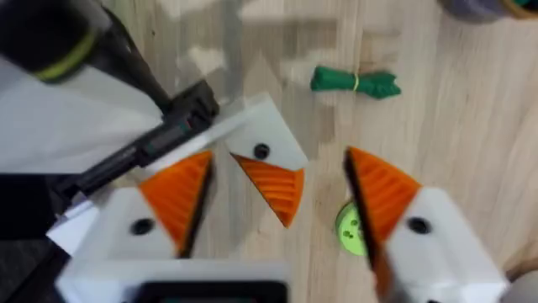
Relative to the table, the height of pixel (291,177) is 18 cm.
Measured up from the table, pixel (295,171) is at 18 cm.
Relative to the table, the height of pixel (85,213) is 18 cm.
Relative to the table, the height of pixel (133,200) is 27 cm.
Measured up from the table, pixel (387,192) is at 27 cm.
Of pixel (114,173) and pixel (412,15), pixel (412,15) is lower.
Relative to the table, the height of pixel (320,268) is 0 cm.
